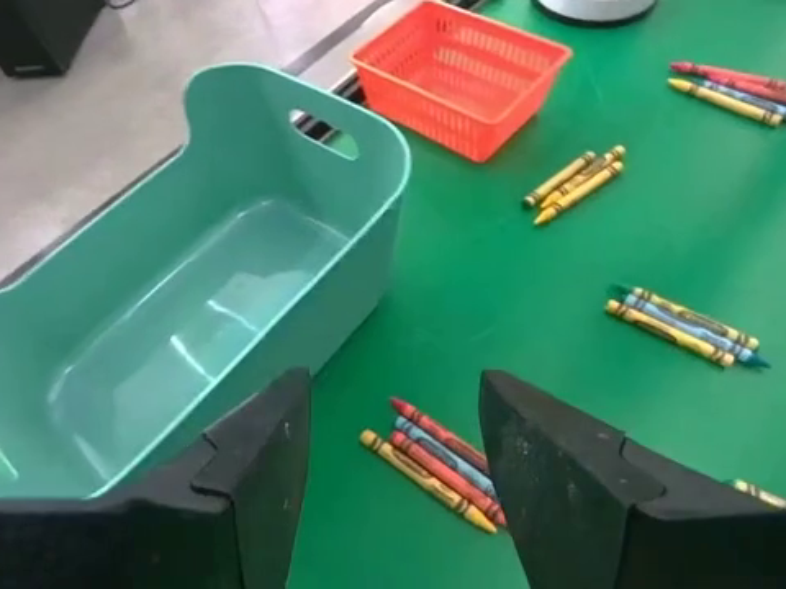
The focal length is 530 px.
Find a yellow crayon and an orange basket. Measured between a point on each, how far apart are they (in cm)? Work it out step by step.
Yellow crayon: pixel (400, 460), depth ≈ 31.7 cm
Orange basket: pixel (459, 72), depth ≈ 50.2 cm
Offset in the image plane ≈ 32.1 cm
Depth offset = 50.2 - 31.7 = 18.5 cm
Total distance = sqrt(offset in the image plane^2 + depth offset^2) = sqrt(32.1^2 + 18.5^2) = 37.0 cm
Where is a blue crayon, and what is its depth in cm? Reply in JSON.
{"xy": [403, 424], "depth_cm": 33.0}
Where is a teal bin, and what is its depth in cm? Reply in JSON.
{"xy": [215, 285], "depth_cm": 40.5}
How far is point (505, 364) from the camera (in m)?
0.348
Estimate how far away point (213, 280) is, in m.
0.407
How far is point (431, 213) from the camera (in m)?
0.424
